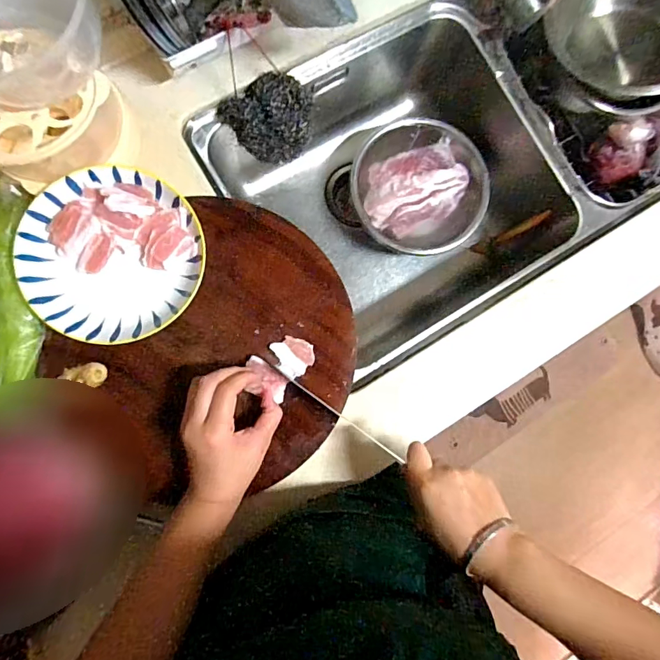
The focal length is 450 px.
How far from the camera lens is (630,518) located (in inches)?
52.89

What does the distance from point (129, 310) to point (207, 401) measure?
0.14 metres

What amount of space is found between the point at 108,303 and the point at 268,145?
265mm

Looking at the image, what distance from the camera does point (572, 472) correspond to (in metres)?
1.37

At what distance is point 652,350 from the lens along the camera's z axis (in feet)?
4.47

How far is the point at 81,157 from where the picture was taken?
0.46 metres

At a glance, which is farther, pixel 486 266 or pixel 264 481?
pixel 486 266

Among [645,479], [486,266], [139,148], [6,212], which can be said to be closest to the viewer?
[6,212]

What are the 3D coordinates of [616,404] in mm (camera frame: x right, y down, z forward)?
(871, 224, 1346)

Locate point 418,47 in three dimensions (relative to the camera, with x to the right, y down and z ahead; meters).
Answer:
(0.134, -0.433, 0.661)

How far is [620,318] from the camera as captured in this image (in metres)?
1.35

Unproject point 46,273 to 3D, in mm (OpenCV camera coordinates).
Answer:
(-280, -57, 447)

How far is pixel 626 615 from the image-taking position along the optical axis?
127.9 centimetres

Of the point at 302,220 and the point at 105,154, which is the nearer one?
the point at 105,154

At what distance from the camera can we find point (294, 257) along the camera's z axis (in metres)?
0.49

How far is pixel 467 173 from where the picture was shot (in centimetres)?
68.2

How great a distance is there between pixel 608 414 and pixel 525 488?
1.114 feet

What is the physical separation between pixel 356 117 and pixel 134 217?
44.5 cm

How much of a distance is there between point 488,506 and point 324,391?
7.54 inches

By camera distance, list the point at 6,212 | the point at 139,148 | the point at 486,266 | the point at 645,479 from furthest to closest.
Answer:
1. the point at 645,479
2. the point at 486,266
3. the point at 139,148
4. the point at 6,212

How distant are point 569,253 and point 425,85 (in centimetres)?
35.5

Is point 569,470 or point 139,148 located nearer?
point 139,148

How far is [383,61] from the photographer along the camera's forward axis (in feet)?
2.23
